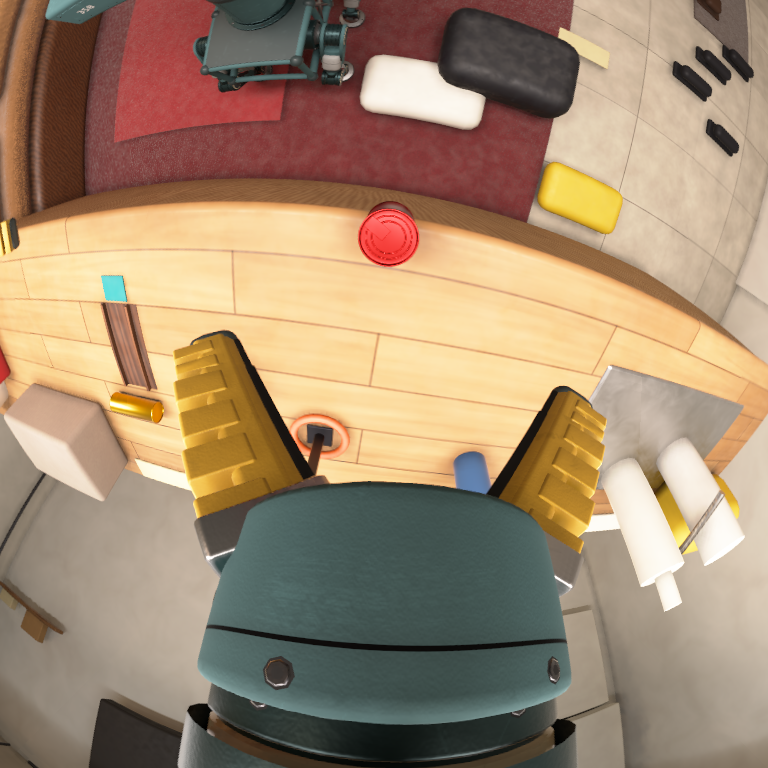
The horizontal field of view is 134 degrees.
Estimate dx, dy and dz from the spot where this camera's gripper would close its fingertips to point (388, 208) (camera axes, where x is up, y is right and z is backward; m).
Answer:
(0.173, 0.000, -0.169)

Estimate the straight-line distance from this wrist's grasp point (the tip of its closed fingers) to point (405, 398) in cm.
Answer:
42.7

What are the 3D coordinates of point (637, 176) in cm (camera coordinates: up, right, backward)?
(94.0, 114.8, -95.5)

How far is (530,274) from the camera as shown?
1.325ft

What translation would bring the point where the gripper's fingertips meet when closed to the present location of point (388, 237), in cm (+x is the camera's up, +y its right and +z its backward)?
(15.0, 0.0, -19.0)

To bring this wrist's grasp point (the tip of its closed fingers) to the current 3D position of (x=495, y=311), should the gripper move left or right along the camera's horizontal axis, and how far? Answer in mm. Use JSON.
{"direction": "right", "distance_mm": 155}

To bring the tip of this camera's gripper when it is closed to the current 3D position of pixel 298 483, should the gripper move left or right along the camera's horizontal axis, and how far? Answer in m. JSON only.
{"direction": "left", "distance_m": 0.021}

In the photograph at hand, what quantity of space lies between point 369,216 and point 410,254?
0.058 m

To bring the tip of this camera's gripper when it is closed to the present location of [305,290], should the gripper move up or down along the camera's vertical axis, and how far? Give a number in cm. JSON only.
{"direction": "up", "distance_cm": 13.3}

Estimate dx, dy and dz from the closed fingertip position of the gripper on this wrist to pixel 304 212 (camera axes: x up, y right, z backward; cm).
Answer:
(22.0, -10.5, -25.1)

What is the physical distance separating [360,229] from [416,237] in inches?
2.23

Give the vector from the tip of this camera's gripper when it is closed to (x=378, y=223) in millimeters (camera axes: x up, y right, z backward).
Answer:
(161, -10, -179)

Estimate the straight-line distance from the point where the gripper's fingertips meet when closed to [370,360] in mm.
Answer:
385

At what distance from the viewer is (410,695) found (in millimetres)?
23

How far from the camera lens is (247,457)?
6.4 centimetres

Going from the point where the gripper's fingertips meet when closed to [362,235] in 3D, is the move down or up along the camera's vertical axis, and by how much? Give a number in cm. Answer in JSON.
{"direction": "up", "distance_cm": 15.2}

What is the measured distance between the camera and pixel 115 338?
48.3cm

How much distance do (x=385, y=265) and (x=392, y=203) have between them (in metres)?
0.088

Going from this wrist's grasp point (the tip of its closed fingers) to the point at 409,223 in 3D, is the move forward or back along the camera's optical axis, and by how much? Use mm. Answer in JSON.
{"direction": "forward", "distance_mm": 180}

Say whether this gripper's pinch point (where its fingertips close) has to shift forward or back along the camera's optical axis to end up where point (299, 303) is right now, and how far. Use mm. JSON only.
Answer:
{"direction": "forward", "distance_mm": 328}
